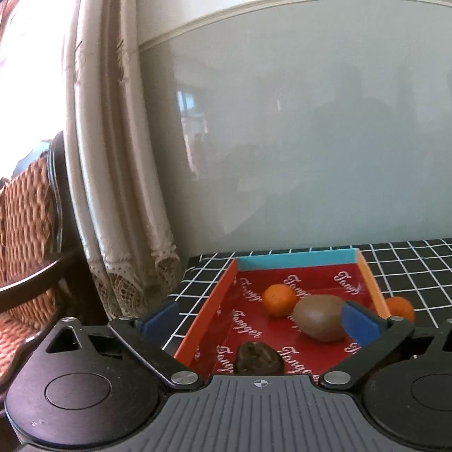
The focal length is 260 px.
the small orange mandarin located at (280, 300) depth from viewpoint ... 29.1 centimeters
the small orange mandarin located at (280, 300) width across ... 4.0 centimeters
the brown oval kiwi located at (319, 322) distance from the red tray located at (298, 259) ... 12.2 centimeters
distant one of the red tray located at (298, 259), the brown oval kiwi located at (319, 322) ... the red tray
